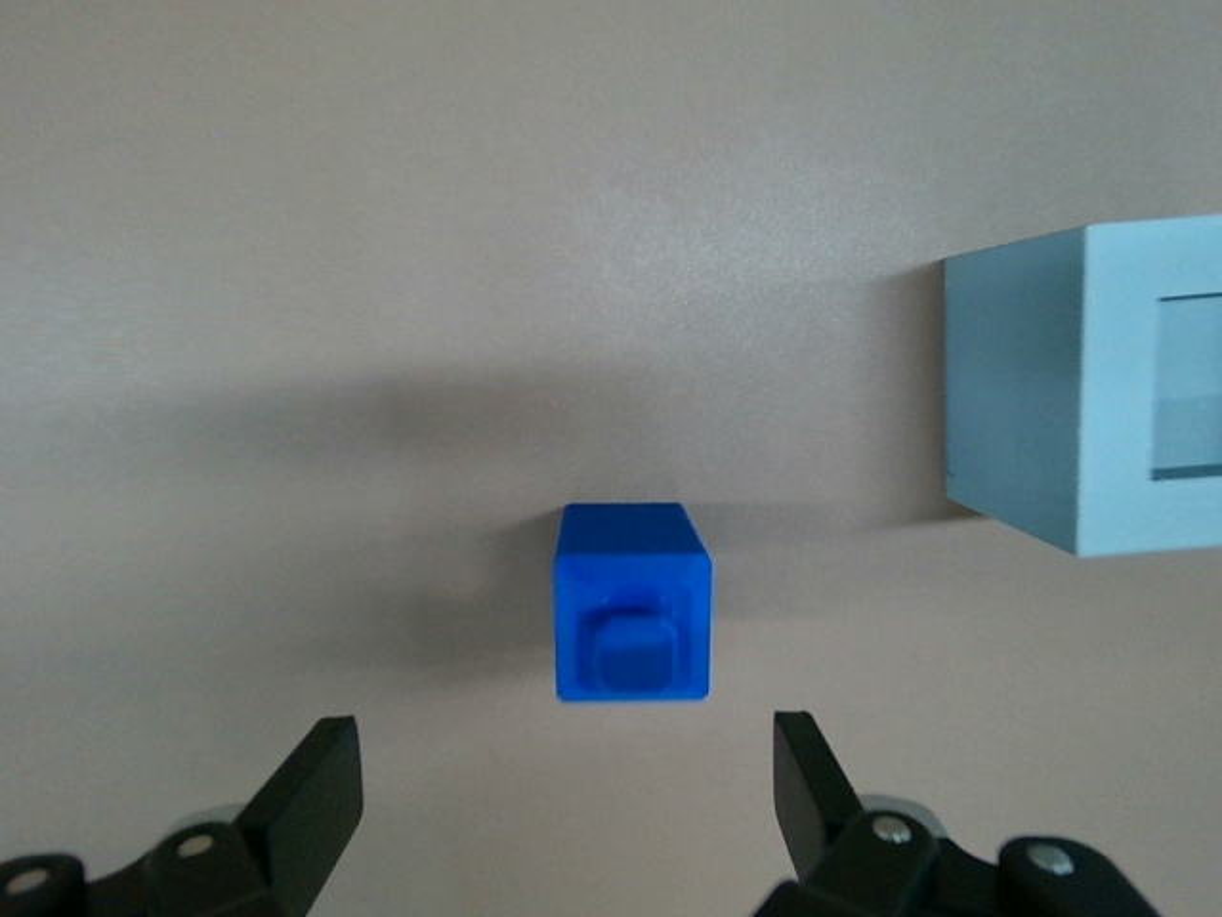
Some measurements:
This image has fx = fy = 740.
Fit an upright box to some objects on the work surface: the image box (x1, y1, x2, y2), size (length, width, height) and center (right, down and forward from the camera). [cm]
- blue plastic block: [554, 504, 712, 701], [4.5, 4.4, 8.0], [0.6, 4.3, 24.1] cm

